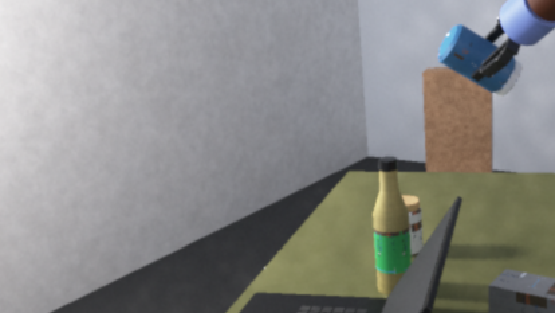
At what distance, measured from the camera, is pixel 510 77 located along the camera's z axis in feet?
3.776

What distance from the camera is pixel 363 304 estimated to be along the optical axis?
3.544 feet

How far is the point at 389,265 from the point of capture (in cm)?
110.8

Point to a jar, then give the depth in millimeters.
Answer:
(472, 57), 1141 millimeters

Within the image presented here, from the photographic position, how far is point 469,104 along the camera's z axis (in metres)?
2.411

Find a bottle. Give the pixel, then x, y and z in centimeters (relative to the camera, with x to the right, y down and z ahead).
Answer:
(390, 229), at (18.3, 11.7, 109.0)

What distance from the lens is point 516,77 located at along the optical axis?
1150 millimetres

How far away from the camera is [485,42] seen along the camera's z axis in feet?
3.778

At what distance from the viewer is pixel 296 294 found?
44.99 inches
